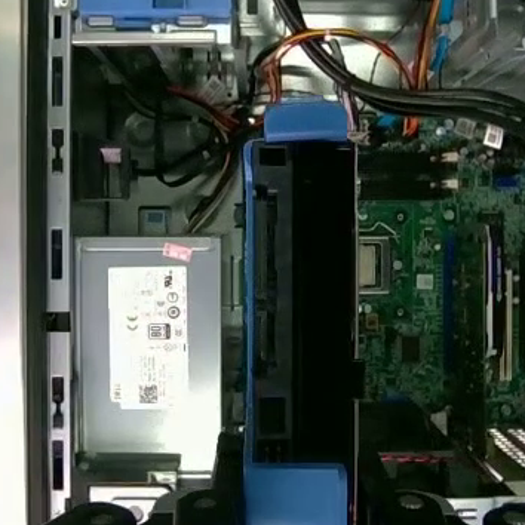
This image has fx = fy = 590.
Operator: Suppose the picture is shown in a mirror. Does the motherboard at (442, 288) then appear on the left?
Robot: yes
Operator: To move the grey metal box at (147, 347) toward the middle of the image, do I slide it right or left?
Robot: right
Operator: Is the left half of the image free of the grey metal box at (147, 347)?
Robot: no
